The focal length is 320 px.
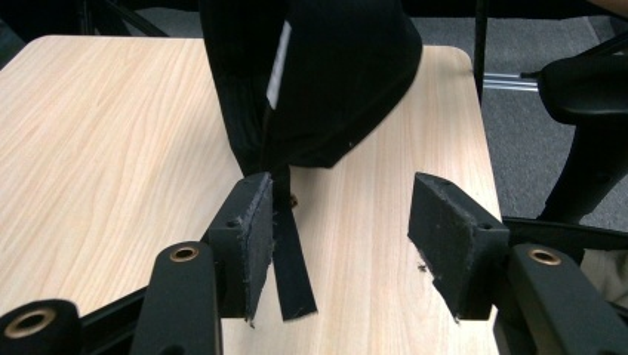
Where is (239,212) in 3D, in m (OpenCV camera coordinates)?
(-0.018, 0.009, 0.079)

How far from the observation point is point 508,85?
124.1 centimetres

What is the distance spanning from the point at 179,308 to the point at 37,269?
0.302 metres

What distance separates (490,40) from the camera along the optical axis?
140.0 centimetres

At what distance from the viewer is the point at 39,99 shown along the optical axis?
381mm

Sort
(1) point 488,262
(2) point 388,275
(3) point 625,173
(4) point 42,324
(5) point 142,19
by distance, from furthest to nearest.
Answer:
(5) point 142,19 → (3) point 625,173 → (2) point 388,275 → (1) point 488,262 → (4) point 42,324

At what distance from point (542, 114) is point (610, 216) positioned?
1.330ft

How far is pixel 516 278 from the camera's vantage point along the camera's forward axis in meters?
0.064

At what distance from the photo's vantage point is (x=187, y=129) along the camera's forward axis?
343mm

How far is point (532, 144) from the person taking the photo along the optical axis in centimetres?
109.1

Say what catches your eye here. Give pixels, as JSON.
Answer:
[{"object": "cap", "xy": [319, 82]}]

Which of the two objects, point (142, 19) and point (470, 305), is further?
point (142, 19)

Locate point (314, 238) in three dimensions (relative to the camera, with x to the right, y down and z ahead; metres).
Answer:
(0.000, 0.051, 0.269)

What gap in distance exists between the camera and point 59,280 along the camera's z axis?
0.260 meters

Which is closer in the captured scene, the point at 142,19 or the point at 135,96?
the point at 135,96

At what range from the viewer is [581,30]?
141.3 centimetres

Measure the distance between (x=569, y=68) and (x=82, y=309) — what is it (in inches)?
20.12

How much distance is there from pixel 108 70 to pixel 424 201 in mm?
451
